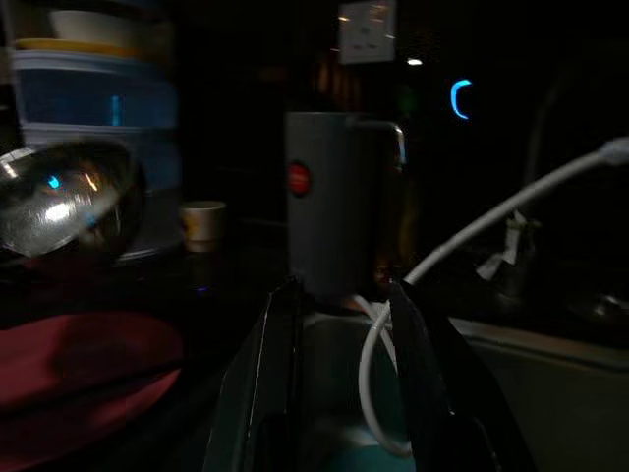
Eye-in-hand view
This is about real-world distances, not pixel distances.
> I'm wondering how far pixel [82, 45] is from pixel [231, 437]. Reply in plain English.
It's about 64.5 centimetres.
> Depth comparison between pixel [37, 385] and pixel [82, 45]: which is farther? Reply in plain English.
I think pixel [82, 45].
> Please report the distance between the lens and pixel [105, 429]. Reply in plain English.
28.2 centimetres or so.
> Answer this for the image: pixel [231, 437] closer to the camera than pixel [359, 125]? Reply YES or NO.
YES
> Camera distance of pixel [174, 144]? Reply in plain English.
It's about 68.6 centimetres away.
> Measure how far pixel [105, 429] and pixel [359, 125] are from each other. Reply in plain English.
Best guess: 37.7 centimetres.
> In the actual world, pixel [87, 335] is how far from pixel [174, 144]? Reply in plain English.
Roughly 37.8 centimetres.
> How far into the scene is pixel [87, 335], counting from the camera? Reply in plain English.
41.0 centimetres, roughly.
